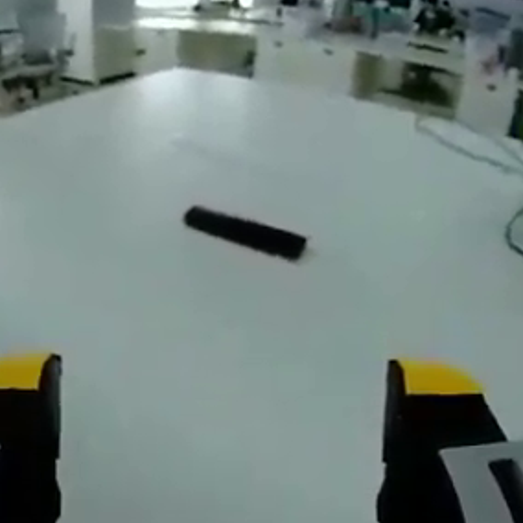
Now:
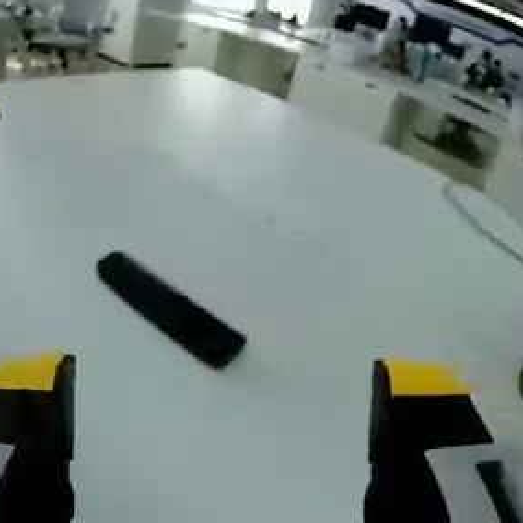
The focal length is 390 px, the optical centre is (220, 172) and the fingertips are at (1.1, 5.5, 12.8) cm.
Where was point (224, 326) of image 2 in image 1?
[289, 234]
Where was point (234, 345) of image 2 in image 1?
[300, 243]
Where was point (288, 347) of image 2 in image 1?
[338, 240]
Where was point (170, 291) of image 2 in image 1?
[241, 221]
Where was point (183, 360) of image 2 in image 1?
[265, 260]
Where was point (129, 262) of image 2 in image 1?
[206, 210]
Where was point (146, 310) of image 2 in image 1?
[229, 234]
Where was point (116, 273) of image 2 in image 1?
[200, 218]
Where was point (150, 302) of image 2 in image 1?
[230, 229]
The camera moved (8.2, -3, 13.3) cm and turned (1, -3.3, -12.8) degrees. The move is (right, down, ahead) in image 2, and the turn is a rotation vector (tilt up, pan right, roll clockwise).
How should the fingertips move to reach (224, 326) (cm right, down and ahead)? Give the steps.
In image 1: (289, 234)
Lens distortion: small
Without the rotation = (289, 234) rotated by (-1, 3.3, 12.8) degrees = (296, 258)
Shift in x = 296 - 224 = 72 px
Pixels from centre = 296 - 220 = 76 px
Depth = (focal length · move right - pixels from centre · move ahead) / shift = (390 · 8.2 - 76 · 13.3) / 72 = (3198 - 1010.8) / 72 = 2187.2 / 72 = 30.4 cm
Right of the camera ≈ 0.4 cm
Down from the camera ≈ 12.7 cm
From the fingertips = (right, down, depth) - fingertips = (0.4, 12.7, 30.4) - (1.1, 5.5, 12.8) = (-0.7, 7.2, 17.6) cm
Between the fingers? no
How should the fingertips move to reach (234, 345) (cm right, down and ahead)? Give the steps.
In image 1: (300, 243)
Lens distortion: too large to triangulate
Depth by eye ≈ 29.0 cm
Right of the camera ≈ 1.2 cm
Down from the camera ≈ 13.8 cm
From the fingertips = (right, down, depth) - fingertips = (1.2, 13.8, 29.0) - (1.1, 5.5, 12.8) = (0.1, 8.3, 16.2) cm
Between the fingers? no
